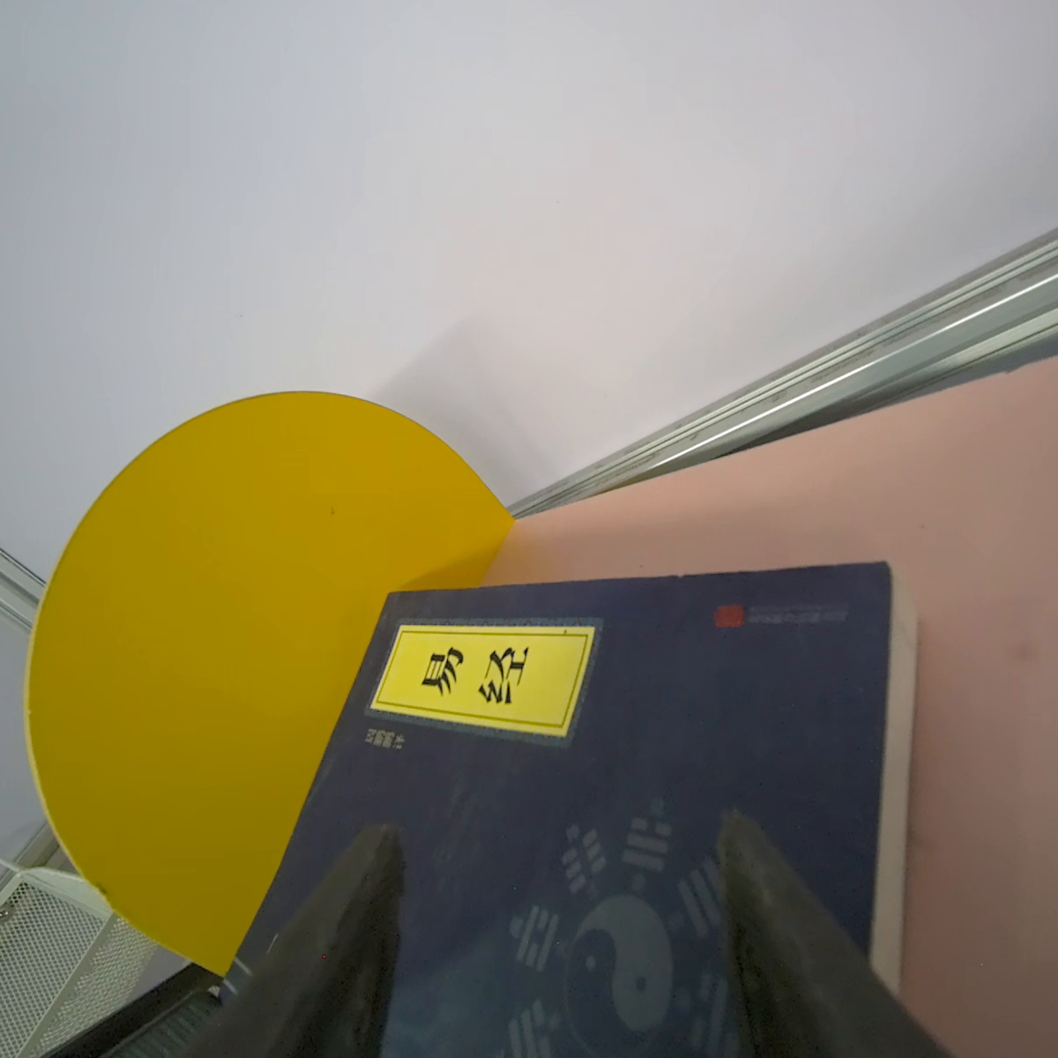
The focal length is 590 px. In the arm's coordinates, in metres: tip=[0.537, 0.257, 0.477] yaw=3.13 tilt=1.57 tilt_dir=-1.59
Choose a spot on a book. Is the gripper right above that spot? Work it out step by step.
Book: pixel (559, 721)
Where the gripper would land: (652, 948)
Gap right in the image ≈ -0.010 m
Gap up in the image ≈ 0.047 m
Image right, in the arm's axes = (cos(yaw), sin(yaw)) = (cos(3.13), sin(3.13)) = (-1.000, 0.012)
Image up, in the arm's axes = (-sin(yaw), cos(yaw)) = (-0.012, -1.000)
Move = gap right × image right + gap up × image up = -0.010 × (-1.000, 0.012) + 0.047 × (-0.012, -1.000) = (0.009, -0.047) m
New position = tip + move = (0.537, 0.257) + (0.009, -0.047) = (0.546, 0.210) m
Distance to move = √(0.009² + (-0.047)²) = 0.048 m
Lined up (within 0.02 m)? 0.048 ≥ 0.02, so no
